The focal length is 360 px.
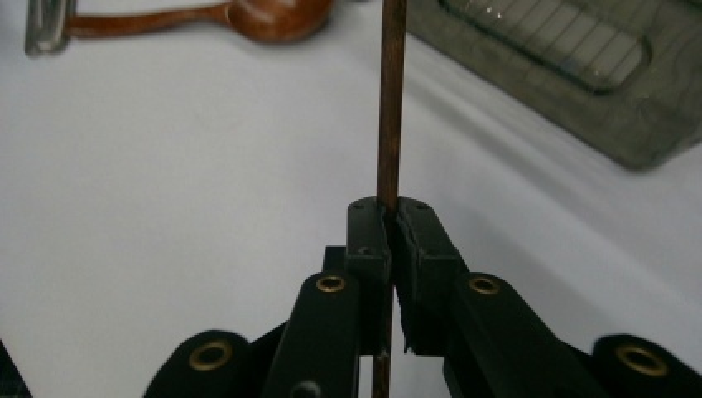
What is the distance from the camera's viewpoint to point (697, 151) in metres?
0.155

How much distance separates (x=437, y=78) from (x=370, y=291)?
142mm

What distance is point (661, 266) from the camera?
141mm

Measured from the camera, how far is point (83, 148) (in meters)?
0.209

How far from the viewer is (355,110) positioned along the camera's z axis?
18.7 centimetres

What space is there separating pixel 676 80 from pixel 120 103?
0.262 m

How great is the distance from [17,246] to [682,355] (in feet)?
1.025

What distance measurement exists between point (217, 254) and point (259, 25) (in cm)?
12.6

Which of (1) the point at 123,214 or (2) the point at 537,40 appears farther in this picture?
(1) the point at 123,214

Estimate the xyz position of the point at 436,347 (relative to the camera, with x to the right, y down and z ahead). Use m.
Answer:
(0.018, 0.031, 0.075)

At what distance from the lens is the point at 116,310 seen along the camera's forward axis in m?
0.174

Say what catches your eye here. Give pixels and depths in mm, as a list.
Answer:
- stick [391,100]: 86 mm
- brown wooden spoon [249,17]: 199 mm

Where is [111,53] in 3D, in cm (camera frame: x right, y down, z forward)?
(-15.2, -9.2, 22.7)

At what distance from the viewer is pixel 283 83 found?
19.9 cm

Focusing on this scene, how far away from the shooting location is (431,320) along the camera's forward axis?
7.4 cm

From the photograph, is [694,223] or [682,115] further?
[694,223]

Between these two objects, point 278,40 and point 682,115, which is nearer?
point 682,115

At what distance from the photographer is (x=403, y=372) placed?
0.143 metres
